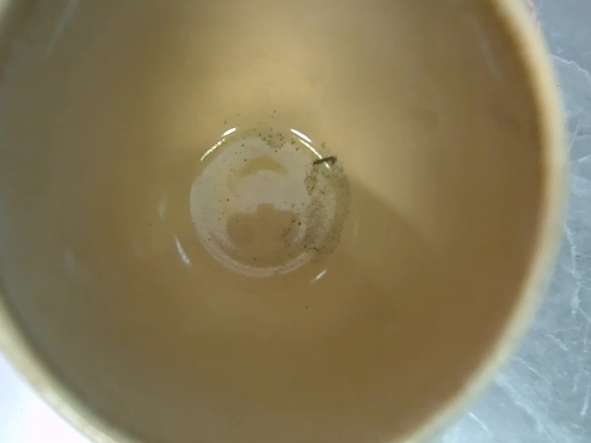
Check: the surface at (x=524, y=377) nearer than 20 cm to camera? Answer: no
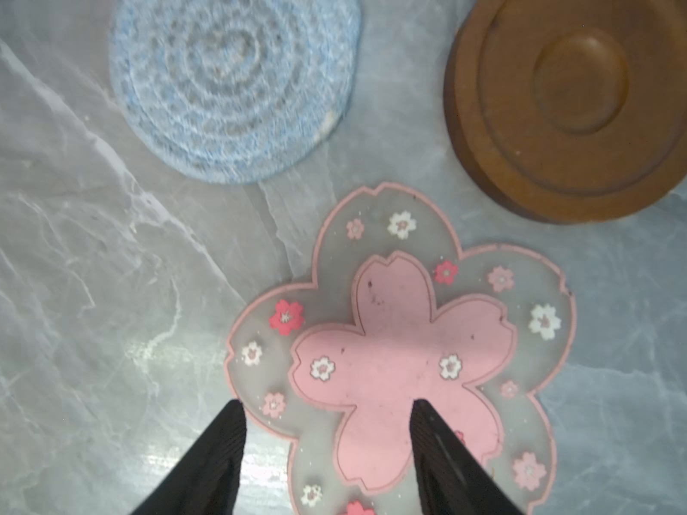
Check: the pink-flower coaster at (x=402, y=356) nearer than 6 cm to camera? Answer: no
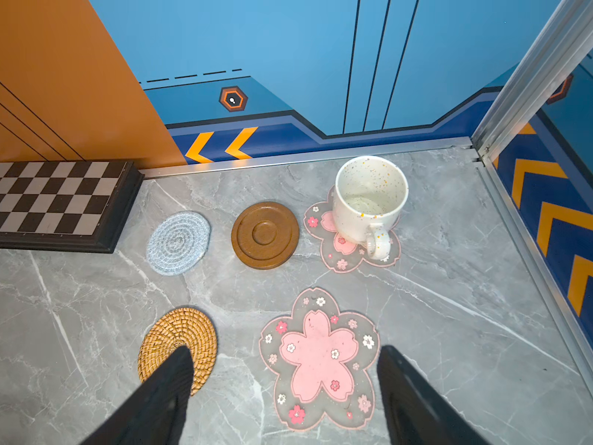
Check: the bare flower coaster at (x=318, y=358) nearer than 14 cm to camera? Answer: no
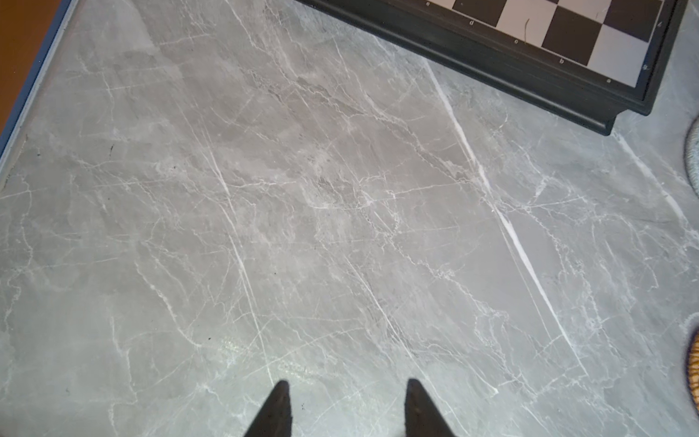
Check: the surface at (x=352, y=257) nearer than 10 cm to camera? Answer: no
